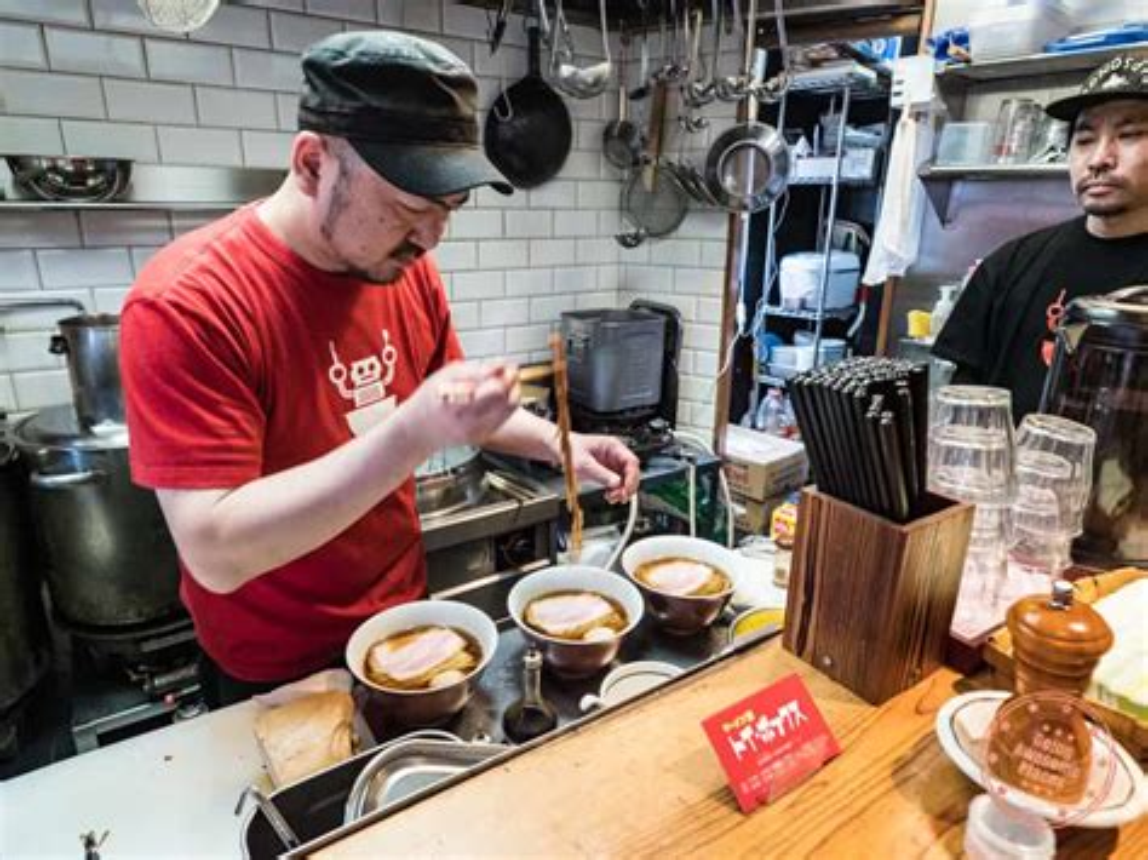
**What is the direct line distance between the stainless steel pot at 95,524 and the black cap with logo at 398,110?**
99.4 centimeters.

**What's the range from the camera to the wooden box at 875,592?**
75.4 centimeters.

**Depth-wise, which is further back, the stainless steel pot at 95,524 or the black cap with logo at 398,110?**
The stainless steel pot.

